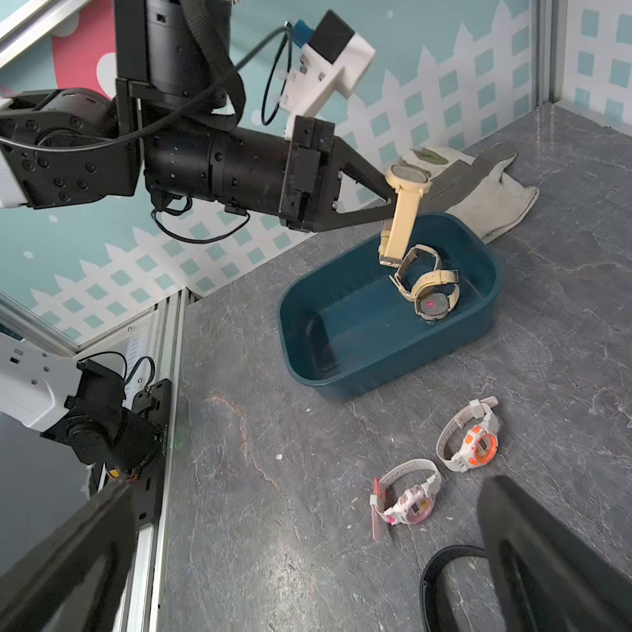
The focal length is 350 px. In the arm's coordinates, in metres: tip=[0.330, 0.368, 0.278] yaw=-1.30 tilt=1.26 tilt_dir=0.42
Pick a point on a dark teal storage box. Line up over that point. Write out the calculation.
Dark teal storage box: at (356, 338)
Spot straight below the gripper: (446, 616)
Gap right in the image ≈ -0.045 m
Gap up in the image ≈ 0.261 m
Image right, in the arm's axes = (cos(yaw), sin(yaw)) = (cos(-1.30), sin(-1.30)) = (0.267, -0.964)
Image up, in the arm's axes = (-sin(yaw), cos(yaw)) = (0.964, 0.267)
Move = gap right × image right + gap up × image up = -0.045 × (0.267, -0.964) + 0.261 × (0.964, 0.267) = (0.240, 0.113) m
Goal = tip + move = (0.330, 0.368) + (0.240, 0.113) = (0.570, 0.481) m
Length of the move = √(0.240² + 0.113²) = 0.265 m
Lined up already (within 0.02 m)? 0.265 ≥ 0.02, so no
